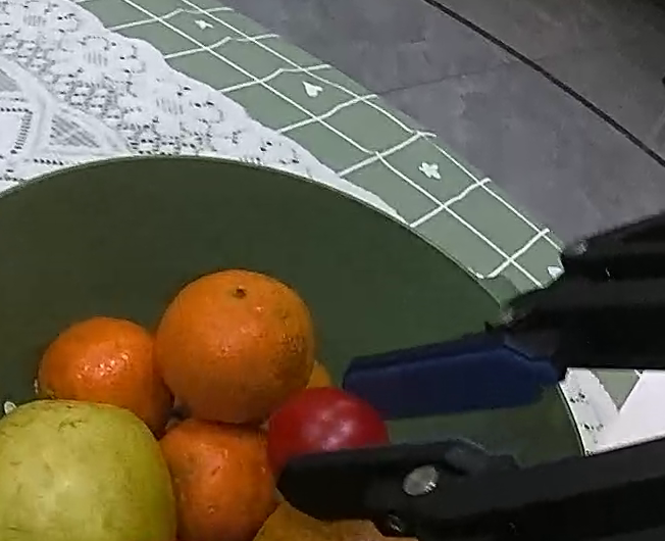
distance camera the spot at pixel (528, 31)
235.7 cm
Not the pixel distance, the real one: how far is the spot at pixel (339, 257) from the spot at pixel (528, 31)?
232.5 cm
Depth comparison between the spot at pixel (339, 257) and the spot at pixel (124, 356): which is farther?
The spot at pixel (339, 257)
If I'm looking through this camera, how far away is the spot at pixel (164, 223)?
25.2 cm
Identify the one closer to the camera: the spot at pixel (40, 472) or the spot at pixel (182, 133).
The spot at pixel (40, 472)
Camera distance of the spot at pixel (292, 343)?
21.6 cm
